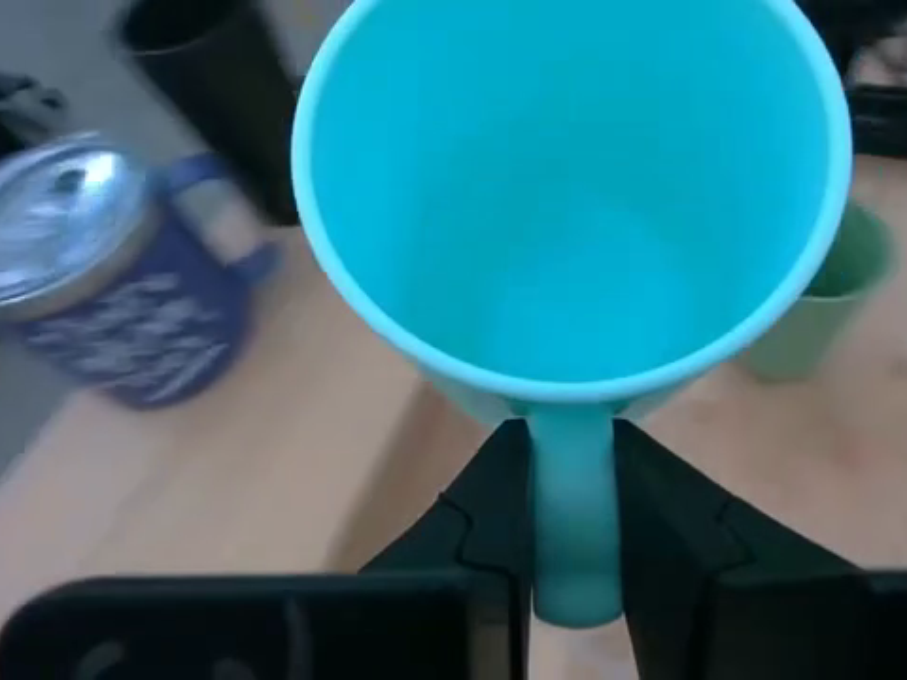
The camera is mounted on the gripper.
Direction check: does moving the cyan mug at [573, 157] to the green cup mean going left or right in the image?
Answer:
Right.
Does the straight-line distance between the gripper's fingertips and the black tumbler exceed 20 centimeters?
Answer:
Yep.
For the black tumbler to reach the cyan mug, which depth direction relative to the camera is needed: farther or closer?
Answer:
Closer.
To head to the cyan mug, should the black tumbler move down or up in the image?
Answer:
Down.
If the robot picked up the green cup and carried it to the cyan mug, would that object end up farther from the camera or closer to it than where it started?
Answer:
Closer.
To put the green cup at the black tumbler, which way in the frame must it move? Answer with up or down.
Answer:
Up.
